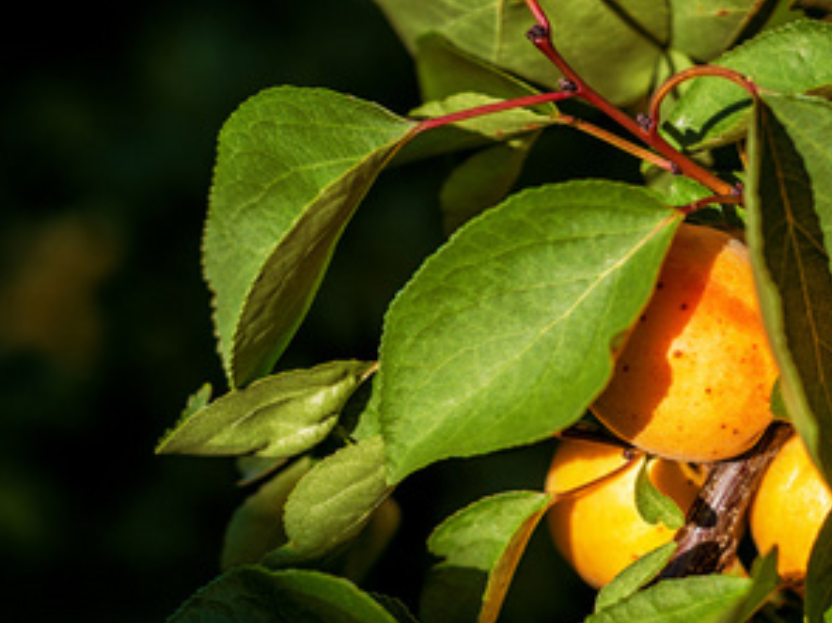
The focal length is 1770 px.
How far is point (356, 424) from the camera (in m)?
0.38
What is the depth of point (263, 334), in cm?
34.3
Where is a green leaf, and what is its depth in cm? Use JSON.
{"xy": [808, 317], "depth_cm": 31.3}
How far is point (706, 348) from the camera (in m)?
0.34
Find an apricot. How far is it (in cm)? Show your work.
Location: (695, 356)
Edge pixels: (675, 458), (720, 232)
Size in pixels = √((720 − 675)² + (458 − 232)²) = 230 px
True size ≈ 4.4 cm
Depth = focal length × true size / size in pixels = 1770 × 4.4 / 230 = 33.9 cm
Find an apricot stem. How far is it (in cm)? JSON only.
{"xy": [593, 94], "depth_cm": 35.4}
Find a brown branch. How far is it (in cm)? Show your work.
Location: (723, 508)
Edge pixels: (678, 576), (777, 424)
Size in pixels = √((777 − 678)² + (576 − 424)²) = 181 px
True size ≈ 3.8 cm
Depth = focal length × true size / size in pixels = 1770 × 3.8 / 181 = 37.2 cm
